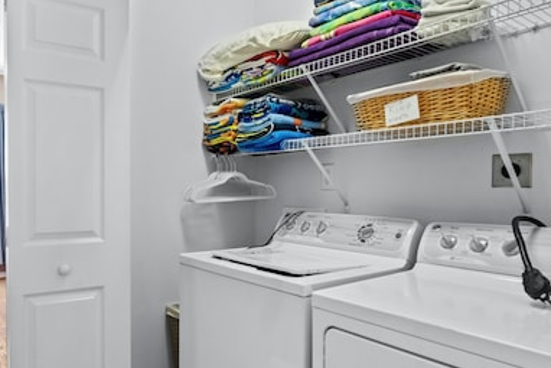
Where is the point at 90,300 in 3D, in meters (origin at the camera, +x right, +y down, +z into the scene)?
(-0.73, 0.46, 1.61)

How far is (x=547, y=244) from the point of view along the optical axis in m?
1.29

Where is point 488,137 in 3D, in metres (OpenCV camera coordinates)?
(0.70, -0.15, 1.56)

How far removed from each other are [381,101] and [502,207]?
522 millimetres

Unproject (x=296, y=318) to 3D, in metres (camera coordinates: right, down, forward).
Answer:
(0.05, 0.37, 1.21)

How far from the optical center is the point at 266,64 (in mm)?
1950

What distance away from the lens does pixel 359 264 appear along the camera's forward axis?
150cm

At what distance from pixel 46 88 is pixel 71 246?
1.97ft

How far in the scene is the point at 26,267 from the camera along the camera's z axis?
4.74 feet

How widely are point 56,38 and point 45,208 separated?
0.65m

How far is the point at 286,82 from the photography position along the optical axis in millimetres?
1961

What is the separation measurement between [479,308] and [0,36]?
4.87 metres

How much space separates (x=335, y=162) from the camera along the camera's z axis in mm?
2025

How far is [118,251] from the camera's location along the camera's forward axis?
169 cm

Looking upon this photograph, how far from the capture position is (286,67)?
6.35 ft

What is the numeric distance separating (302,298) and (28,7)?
1388 millimetres

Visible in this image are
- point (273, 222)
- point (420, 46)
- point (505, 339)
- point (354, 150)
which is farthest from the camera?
point (273, 222)

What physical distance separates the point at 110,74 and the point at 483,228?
1451 mm

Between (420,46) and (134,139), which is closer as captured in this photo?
(420,46)

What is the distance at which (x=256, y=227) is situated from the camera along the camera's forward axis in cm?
243

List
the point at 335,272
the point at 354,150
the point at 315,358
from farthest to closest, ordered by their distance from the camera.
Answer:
1. the point at 354,150
2. the point at 335,272
3. the point at 315,358

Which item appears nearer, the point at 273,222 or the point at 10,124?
the point at 10,124
